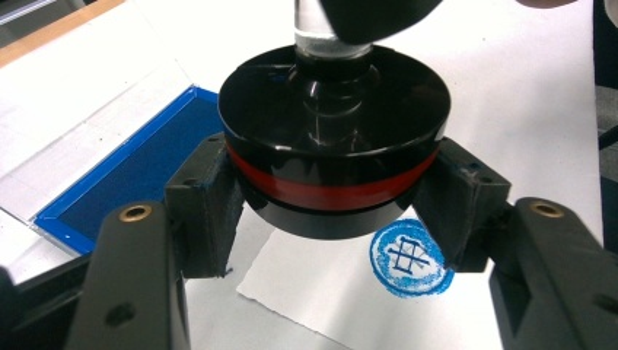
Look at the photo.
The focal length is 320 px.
Prompt: I want the one farther from the camera, the point at (449,215) or the point at (440,308).
Response: Of the point at (449,215) and the point at (440,308), the more remote from the camera is the point at (440,308).

Prompt: I want the one farther from the camera, the point at (191,57) or the point at (10,244).
Response: Of the point at (191,57) and the point at (10,244), the more remote from the camera is the point at (191,57).

Prompt: I want the one farther from the camera, the point at (264,158) or the point at (153,183).
Response: Of the point at (264,158) and the point at (153,183), the more remote from the camera is the point at (153,183).

Prompt: depth of the point at (258,277)
Roughly is fine.
Response: From the viewpoint of this photo, the point at (258,277) is 16cm away.

